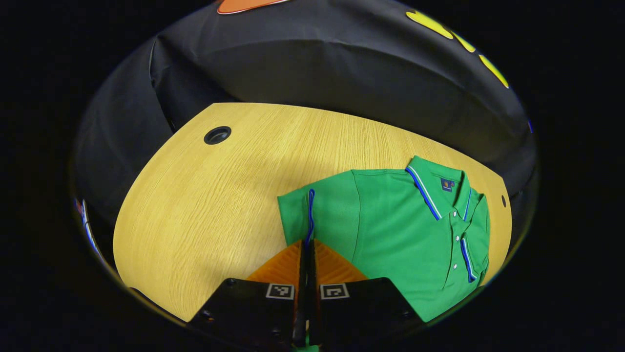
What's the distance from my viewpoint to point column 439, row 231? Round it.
0.14 m
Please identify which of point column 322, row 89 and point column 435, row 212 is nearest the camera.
point column 435, row 212
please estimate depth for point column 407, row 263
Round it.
0.12 m
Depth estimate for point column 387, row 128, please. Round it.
0.28 m
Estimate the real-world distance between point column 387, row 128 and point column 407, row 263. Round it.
0.28 m
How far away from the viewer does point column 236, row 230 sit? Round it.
0.14 m
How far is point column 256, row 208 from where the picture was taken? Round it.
0.16 m
